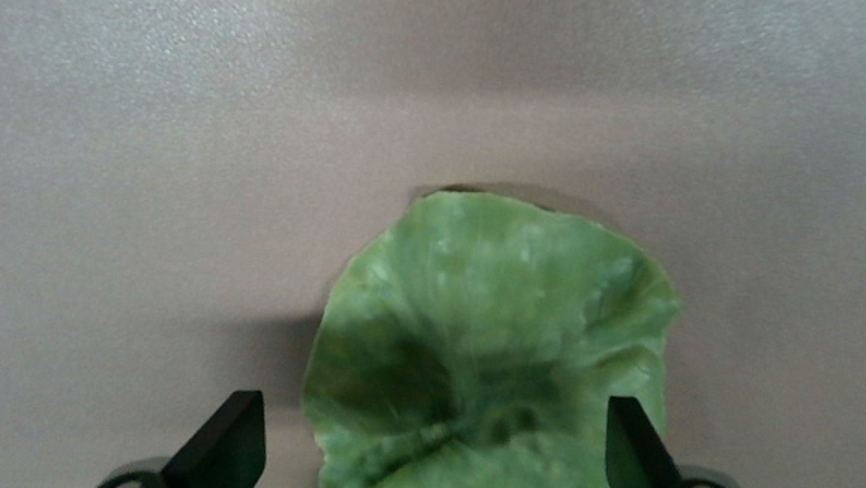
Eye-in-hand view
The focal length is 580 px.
how far left or right do the fingers have to go to be in line with the leaf at (x=491, y=379)
(in centimetres) Reply in plain English.
The left/right gap between the gripper fingers and the leaf at (x=491, y=379) measures 1.5 cm to the right.

In the gripper's own frame, what's the up/down move from the current aim to the leaf at (x=491, y=379), in centimetres? Reply in plain English.
In the wrist view, the vertical jog that puts the tool tip in line with the leaf at (x=491, y=379) is 1.5 cm up.

